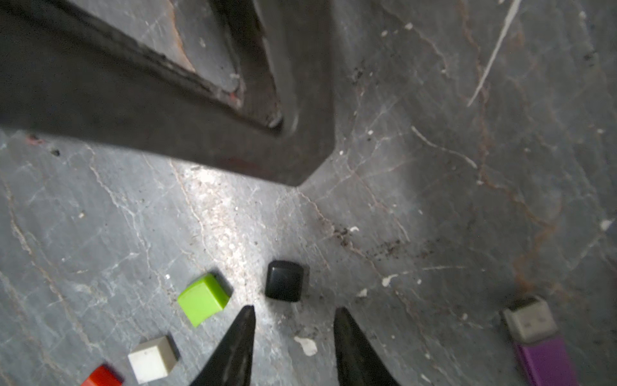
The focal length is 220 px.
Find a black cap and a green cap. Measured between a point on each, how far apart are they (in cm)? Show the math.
Black cap: at (285, 280), depth ≈ 10.1 cm
Green cap: at (203, 299), depth ≈ 10.3 cm
Difference in the image plane ≈ 4.0 cm
Depth difference = 10.3 - 10.1 = 0.2 cm
Distance = √(difference in the image plane² + depth difference²) = √(4.0² + 0.2²) = 4.0 cm
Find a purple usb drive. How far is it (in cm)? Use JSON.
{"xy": [540, 347], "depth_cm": 9.4}
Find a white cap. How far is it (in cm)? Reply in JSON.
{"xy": [152, 359], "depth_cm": 11.0}
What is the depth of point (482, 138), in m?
0.091
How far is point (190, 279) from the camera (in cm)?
11.0
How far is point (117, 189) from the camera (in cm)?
10.6
